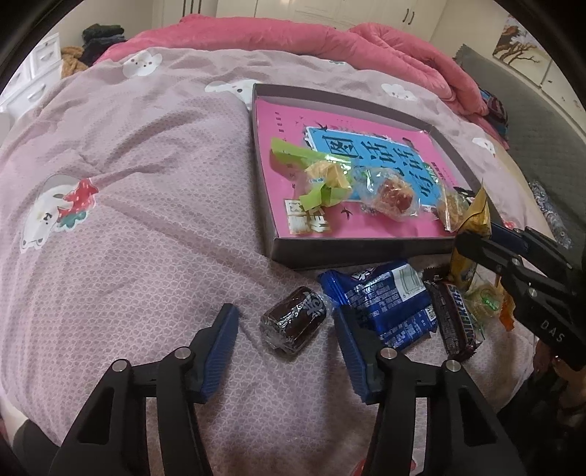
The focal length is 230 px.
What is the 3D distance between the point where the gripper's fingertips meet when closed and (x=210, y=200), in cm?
9.2

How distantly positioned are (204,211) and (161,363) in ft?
0.336

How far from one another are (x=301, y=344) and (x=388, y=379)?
0.053m

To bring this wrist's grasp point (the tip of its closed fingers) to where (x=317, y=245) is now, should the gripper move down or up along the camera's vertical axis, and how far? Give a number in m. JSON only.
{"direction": "up", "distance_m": 0.038}

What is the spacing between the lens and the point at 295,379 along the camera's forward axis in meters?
0.110

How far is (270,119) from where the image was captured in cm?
21.9

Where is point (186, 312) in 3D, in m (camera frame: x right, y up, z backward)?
(-0.054, -0.033, -0.108)

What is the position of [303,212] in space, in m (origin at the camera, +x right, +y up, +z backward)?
(0.011, 0.028, -0.164)

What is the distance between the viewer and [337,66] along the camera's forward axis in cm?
37.9

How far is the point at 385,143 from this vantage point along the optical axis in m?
0.252

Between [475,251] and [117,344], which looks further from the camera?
[475,251]

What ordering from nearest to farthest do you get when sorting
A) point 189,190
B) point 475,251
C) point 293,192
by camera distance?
point 475,251 < point 189,190 < point 293,192

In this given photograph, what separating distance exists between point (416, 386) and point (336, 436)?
0.242ft

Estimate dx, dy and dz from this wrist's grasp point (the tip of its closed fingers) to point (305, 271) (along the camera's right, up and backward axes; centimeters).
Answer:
(1.1, 2.2, -1.0)

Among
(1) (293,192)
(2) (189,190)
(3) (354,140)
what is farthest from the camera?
(3) (354,140)

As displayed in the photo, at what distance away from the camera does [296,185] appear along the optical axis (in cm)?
17.7

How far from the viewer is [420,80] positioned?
540 millimetres

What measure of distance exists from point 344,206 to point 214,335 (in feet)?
0.448

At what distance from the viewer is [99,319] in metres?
0.094

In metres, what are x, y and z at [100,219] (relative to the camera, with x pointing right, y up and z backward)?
(-0.137, 0.023, -0.122)

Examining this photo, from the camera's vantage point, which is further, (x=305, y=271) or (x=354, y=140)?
(x=354, y=140)

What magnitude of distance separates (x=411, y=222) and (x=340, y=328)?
5.39 inches

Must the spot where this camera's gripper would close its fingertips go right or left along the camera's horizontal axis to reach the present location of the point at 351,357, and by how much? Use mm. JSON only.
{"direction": "right", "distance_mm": 26}

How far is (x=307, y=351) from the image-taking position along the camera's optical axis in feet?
0.393

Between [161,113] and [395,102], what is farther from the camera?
[395,102]

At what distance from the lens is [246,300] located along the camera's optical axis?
0.120 metres

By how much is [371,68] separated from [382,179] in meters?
0.686
